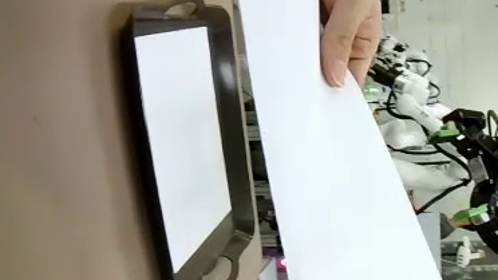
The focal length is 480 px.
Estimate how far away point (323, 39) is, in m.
0.286
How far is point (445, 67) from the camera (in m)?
4.959
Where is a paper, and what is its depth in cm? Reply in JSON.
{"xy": [176, 67], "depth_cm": 61.6}
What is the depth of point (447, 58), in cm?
493.3
